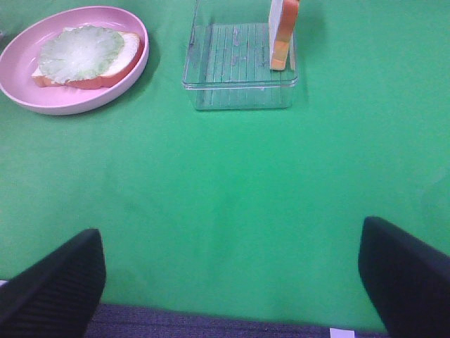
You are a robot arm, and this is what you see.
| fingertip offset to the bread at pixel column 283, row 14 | 71 mm right, then 80 mm up, then 319 mm forward |
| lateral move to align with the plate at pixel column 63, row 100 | 201 mm left |
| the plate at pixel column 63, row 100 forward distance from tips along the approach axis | 357 mm |
